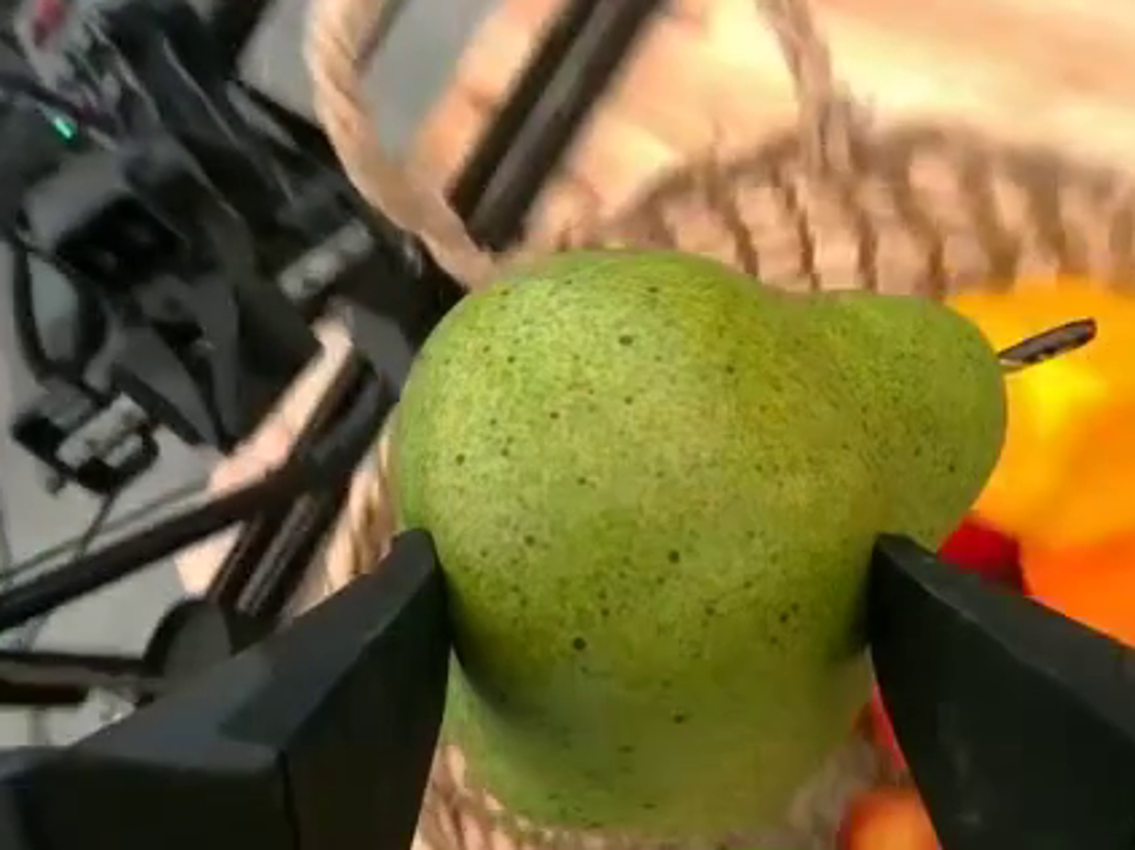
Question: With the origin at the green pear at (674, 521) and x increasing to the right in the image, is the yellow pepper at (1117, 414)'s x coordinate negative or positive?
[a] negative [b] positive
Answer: b

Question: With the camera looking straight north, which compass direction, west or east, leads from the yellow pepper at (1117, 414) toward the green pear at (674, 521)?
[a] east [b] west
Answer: b

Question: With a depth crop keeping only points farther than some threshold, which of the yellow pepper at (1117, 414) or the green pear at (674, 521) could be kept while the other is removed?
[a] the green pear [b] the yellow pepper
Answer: b

